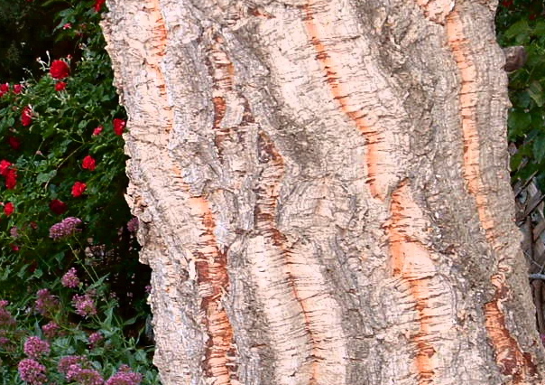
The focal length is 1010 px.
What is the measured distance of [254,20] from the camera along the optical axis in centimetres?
108

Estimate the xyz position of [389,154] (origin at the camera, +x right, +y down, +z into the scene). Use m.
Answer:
(0.12, -0.04, 1.10)

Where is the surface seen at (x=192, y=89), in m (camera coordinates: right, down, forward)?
(-0.09, -0.11, 1.10)

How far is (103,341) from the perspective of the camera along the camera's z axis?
282cm

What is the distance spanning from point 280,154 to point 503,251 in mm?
294

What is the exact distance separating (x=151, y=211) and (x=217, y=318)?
0.15m

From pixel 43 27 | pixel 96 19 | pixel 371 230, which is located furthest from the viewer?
pixel 43 27

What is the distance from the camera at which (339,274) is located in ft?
3.60

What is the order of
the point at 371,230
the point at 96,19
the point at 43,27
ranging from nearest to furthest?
the point at 371,230
the point at 96,19
the point at 43,27

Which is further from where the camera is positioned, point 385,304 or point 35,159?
point 35,159

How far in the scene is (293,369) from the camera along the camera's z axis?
1123mm

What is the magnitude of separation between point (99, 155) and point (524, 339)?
2.57 meters

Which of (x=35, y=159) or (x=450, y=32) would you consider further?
(x=35, y=159)

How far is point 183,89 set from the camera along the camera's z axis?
3.63 ft

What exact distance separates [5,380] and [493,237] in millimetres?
1715

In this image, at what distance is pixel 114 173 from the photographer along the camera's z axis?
135 inches

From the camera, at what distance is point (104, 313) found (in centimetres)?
339

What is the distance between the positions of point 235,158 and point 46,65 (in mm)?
3046

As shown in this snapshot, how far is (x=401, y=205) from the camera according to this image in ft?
3.62

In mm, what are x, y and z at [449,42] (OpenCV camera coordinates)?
(196, -167, 1147)

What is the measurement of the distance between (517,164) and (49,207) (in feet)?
5.58

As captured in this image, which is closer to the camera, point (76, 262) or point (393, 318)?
point (393, 318)

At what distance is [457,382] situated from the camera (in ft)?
3.71
